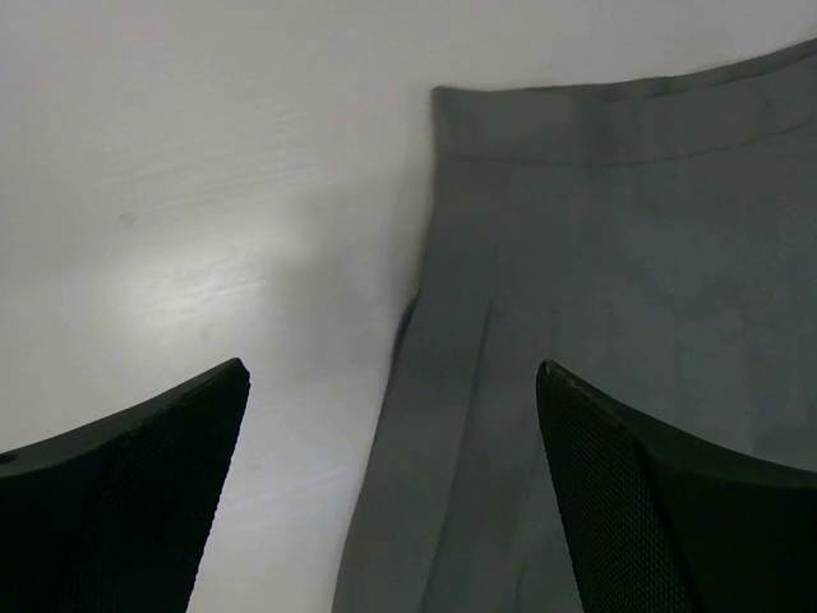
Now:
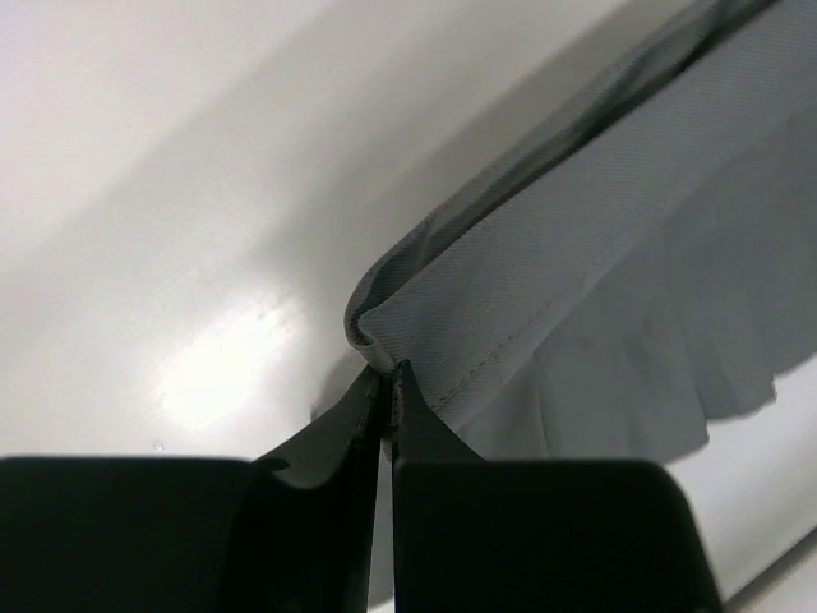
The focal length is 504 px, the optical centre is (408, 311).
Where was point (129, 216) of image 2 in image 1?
out of view
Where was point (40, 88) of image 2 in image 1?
out of view
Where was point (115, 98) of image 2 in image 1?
out of view
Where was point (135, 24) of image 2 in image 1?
out of view
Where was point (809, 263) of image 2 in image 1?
out of view
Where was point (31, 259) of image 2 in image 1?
out of view
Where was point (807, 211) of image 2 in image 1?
out of view
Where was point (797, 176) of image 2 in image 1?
out of view
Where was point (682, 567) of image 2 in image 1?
on the gripper
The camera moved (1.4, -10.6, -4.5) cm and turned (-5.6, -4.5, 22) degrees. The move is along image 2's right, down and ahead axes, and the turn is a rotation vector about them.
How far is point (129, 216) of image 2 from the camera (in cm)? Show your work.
Match in image 1: out of view, so can't triangulate
Estimated depth: about 31.2 cm
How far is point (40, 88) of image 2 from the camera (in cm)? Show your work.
Match in image 1: out of view, so can't triangulate
Estimated depth: about 29.4 cm
